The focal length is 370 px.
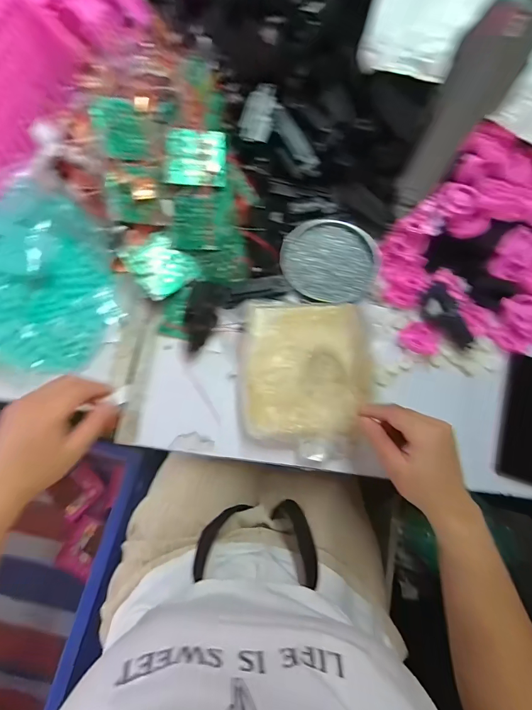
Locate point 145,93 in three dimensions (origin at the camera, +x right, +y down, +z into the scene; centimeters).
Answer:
(-15.7, -34.1, 47.7)

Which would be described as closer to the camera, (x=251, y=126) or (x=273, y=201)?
(x=251, y=126)

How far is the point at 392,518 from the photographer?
0.90 m

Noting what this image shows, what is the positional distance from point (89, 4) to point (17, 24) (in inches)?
4.70

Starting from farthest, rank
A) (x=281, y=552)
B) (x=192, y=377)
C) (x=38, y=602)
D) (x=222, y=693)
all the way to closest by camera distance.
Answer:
(x=38, y=602), (x=192, y=377), (x=281, y=552), (x=222, y=693)

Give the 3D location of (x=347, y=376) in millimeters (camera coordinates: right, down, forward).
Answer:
(104, 28, 465)

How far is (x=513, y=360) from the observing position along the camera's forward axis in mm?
510

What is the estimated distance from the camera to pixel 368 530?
53.1 centimetres

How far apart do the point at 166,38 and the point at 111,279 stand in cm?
35.9

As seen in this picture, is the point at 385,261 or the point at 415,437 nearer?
the point at 415,437

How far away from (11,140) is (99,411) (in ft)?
1.52

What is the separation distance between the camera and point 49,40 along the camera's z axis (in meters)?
0.54

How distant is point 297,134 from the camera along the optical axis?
1.773ft

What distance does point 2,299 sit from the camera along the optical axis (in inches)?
18.12

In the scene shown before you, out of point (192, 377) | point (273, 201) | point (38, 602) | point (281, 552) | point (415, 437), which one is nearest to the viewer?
point (415, 437)

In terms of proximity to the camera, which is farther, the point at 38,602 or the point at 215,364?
the point at 38,602

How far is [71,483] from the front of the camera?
3.426ft

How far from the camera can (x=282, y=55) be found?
54.4cm

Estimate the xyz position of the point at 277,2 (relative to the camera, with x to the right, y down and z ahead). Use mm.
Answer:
(16, -509, 529)

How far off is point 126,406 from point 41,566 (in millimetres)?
791

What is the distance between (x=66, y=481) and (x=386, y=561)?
0.88 meters

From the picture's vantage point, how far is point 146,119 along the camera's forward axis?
47.5 centimetres

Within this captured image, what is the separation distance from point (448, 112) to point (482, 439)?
383 mm
